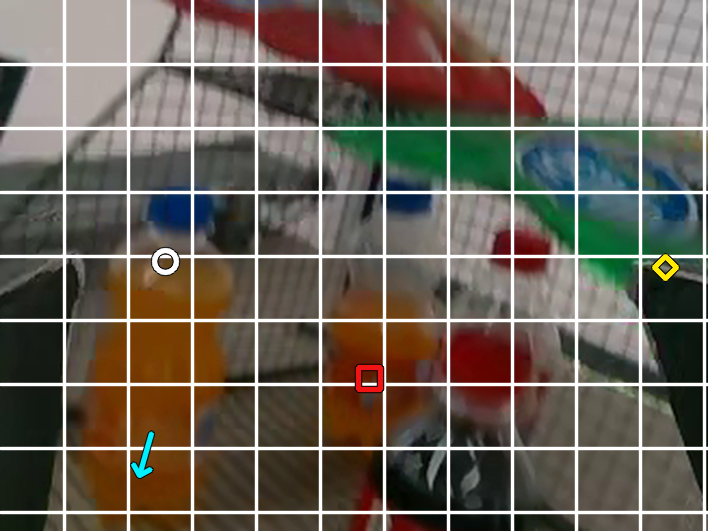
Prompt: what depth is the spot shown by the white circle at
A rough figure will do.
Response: roughly 36 centimeters

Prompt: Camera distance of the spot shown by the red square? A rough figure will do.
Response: roughly 46 centimeters

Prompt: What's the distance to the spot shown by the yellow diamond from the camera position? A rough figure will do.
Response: roughly 10 centimeters

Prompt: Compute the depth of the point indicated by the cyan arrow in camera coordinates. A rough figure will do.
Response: roughly 39 centimeters

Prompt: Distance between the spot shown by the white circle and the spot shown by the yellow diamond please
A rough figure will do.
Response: roughly 29 centimeters

